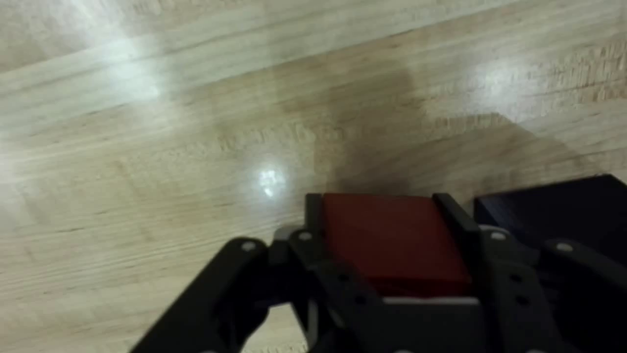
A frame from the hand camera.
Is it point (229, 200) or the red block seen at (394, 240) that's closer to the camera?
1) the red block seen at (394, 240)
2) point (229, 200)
1) the red block seen at (394, 240)
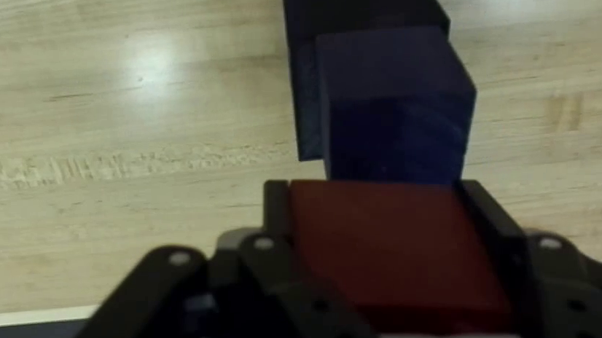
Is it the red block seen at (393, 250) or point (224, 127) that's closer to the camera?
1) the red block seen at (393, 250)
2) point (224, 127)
1) the red block seen at (393, 250)
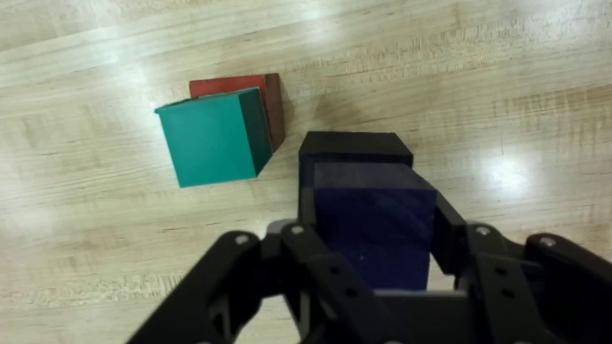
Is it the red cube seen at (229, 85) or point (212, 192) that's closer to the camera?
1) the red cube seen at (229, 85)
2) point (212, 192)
1) the red cube seen at (229, 85)
